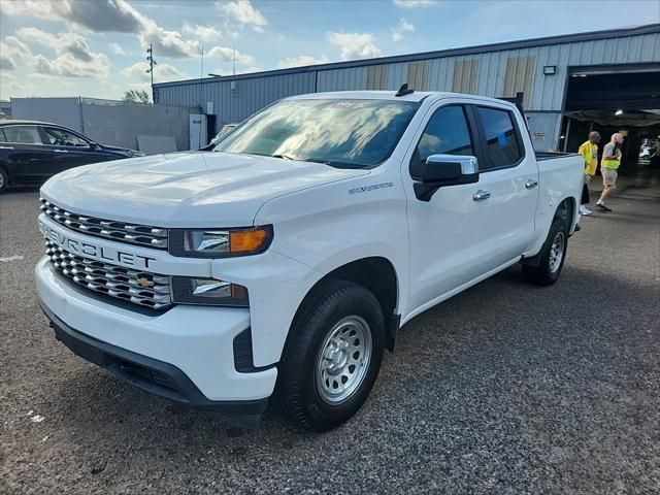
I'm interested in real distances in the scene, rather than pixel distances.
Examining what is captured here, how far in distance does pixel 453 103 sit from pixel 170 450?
3.04 metres

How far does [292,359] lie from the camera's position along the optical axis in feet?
8.20

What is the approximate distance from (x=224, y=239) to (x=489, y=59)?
1722cm

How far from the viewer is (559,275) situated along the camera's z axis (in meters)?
6.27

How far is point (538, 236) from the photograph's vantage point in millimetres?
5199

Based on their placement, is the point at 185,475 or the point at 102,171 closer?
the point at 185,475

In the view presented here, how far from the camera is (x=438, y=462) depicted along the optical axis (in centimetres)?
266

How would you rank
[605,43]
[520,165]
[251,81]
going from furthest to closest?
[251,81] > [605,43] > [520,165]

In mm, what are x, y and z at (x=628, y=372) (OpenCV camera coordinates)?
(2223, 933, 3783)

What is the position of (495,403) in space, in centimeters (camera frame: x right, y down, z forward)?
(107, 101, 327)

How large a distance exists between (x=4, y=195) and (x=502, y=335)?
11.1 m

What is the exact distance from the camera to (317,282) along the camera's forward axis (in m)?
2.53

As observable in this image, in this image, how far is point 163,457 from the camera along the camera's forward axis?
262 cm

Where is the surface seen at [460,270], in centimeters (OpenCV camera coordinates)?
(98, 17, 382)

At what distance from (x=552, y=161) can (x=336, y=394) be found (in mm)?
3749

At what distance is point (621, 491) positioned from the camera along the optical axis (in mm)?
2502

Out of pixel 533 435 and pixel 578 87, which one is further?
pixel 578 87

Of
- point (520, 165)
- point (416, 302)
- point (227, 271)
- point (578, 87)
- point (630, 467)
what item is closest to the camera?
point (227, 271)

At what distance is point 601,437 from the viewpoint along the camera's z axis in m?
2.94

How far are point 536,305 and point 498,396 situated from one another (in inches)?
84.8

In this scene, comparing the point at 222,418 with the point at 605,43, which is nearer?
the point at 222,418

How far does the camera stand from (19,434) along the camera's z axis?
2760 millimetres

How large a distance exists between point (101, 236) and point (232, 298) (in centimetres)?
77
